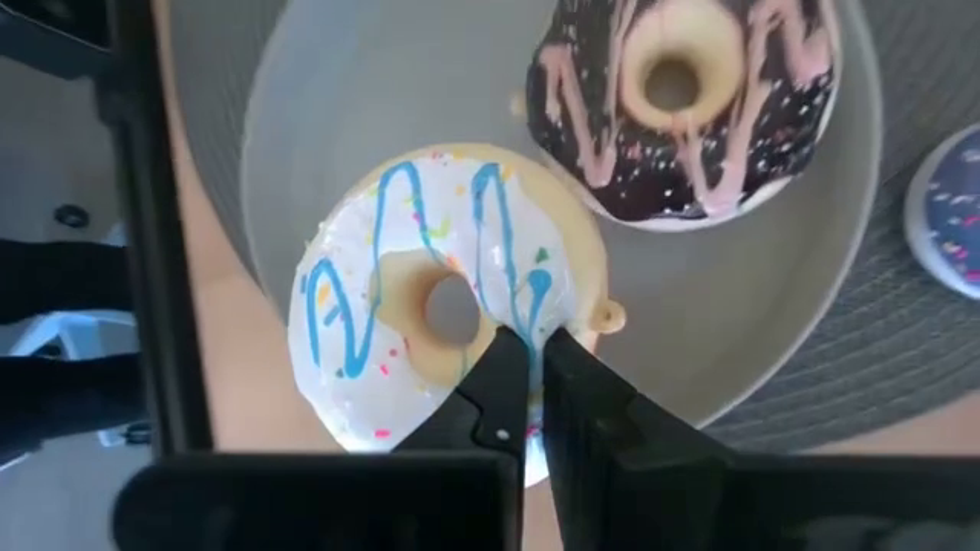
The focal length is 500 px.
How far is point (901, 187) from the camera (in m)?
0.143
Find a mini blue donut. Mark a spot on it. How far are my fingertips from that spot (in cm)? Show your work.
Where the fingertips would meet: pixel (538, 361), depth ≈ 10.9 cm
Mini blue donut: pixel (944, 190), depth ≈ 12.5 cm
Forward = object depth − fingertip depth = 12.5 − 10.9 = 1.6 cm
Right of the fingertips ≈ 10.5 cm
Down from the fingertips ≈ -4.0 cm
Distance = √(forward² + right² + down²) = √(1.6² + 10.5² + (-4.0)²) = 11.3 cm
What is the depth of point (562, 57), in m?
0.137
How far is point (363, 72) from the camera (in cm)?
18.8
